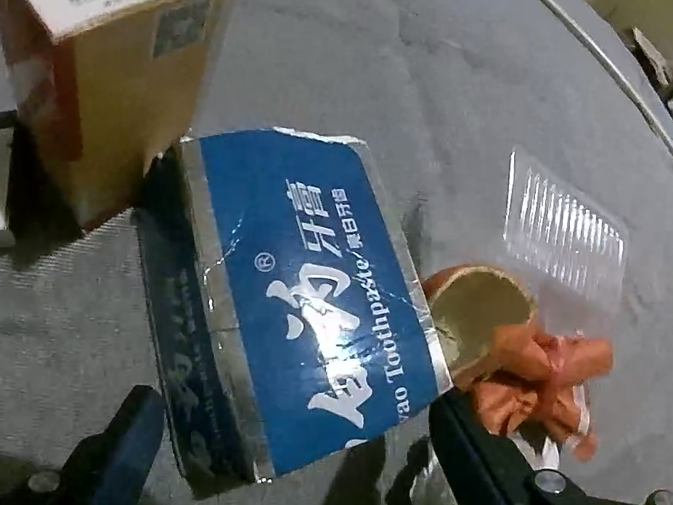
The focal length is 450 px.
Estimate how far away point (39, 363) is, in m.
0.119
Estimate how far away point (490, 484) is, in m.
0.076
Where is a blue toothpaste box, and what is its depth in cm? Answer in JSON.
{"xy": [295, 336], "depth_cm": 10.3}
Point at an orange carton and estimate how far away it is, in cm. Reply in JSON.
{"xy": [110, 5], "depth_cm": 7.0}
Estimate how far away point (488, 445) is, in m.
0.086
